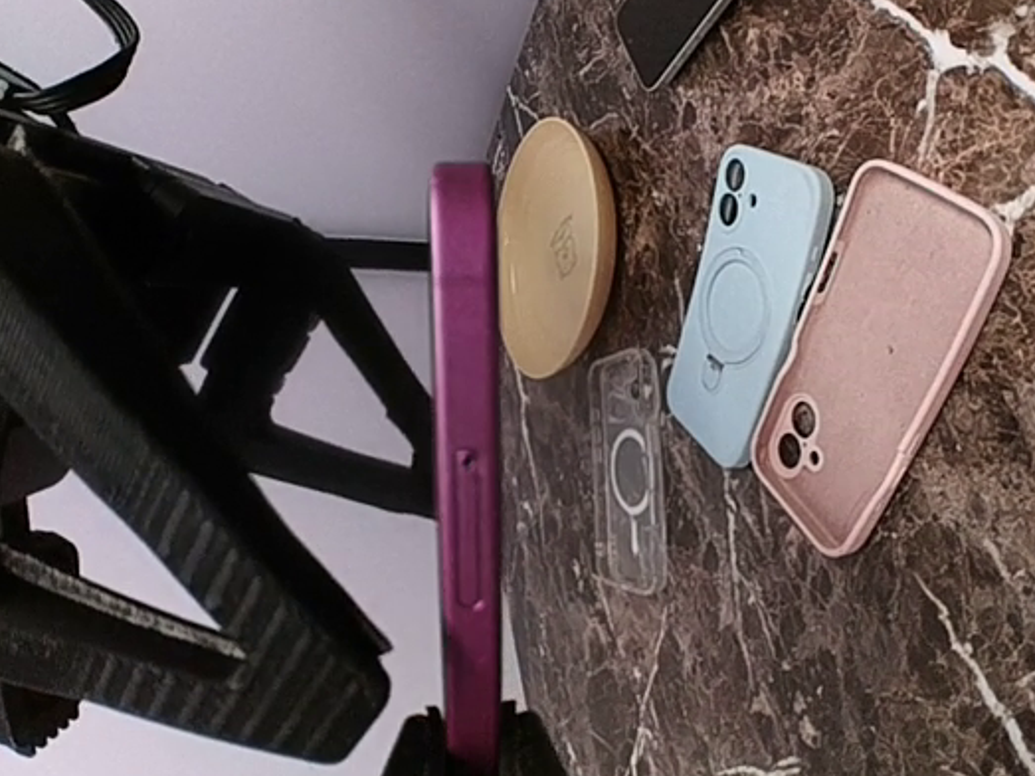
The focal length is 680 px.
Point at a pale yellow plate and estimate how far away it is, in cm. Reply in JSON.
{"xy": [557, 210], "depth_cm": 52.4}
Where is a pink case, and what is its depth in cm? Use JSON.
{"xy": [913, 274], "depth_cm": 21.2}
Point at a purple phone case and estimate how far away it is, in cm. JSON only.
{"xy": [464, 218], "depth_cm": 7.3}
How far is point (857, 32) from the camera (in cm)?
22.7
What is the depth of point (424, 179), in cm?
83.6
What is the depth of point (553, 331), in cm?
52.0
